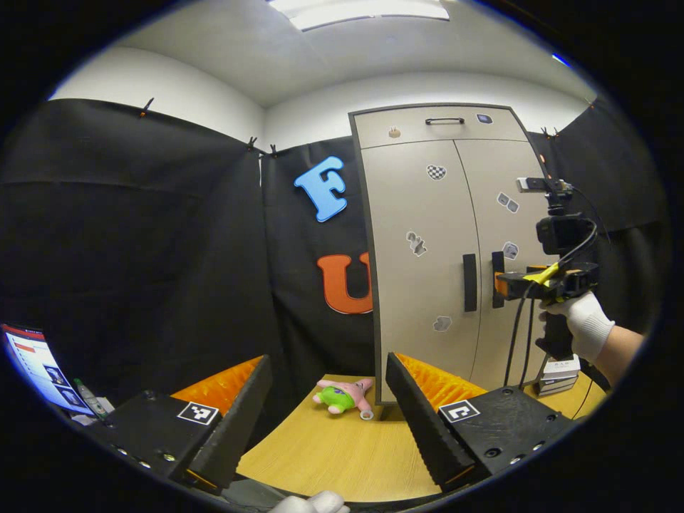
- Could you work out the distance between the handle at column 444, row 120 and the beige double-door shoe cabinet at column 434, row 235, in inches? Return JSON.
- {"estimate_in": 14.2}
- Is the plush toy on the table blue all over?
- No, the plush toy is pink and green.
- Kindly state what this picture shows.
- The picture shows a wide-angle view from a gripper facing a beige two-door cabinet on a wooden table, with a gloved hand holding another gripper device at the right.
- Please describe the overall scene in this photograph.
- A tall beige cabinet with two doors and a top panel, decorated with stickers, stands on a wooden table against black curtains. A pink and green plush toy lies beside it, and large blue and red letters hang on the curtain behind. On the right, a gloved hand holds a gripper device near the cabinet's black handles, while the jaws of another gripper appear in the foreground.
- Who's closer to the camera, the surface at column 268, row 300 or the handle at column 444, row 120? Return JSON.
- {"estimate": "handle at column 444, row 120"}
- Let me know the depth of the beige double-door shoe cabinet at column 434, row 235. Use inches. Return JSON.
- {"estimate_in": 19.2}
